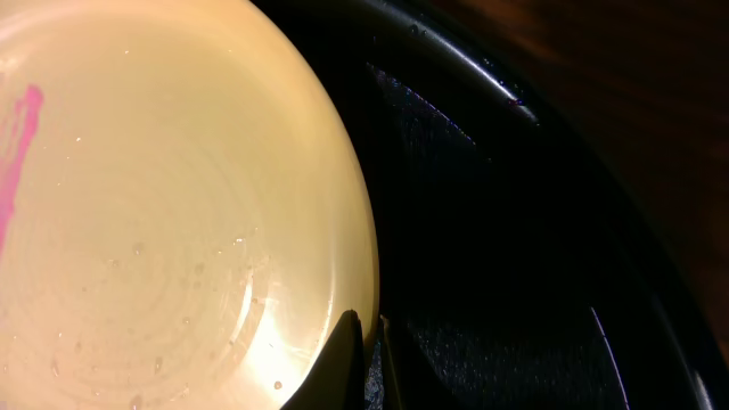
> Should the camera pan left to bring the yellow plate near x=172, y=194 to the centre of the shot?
yes
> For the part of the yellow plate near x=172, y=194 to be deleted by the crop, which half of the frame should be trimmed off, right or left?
left
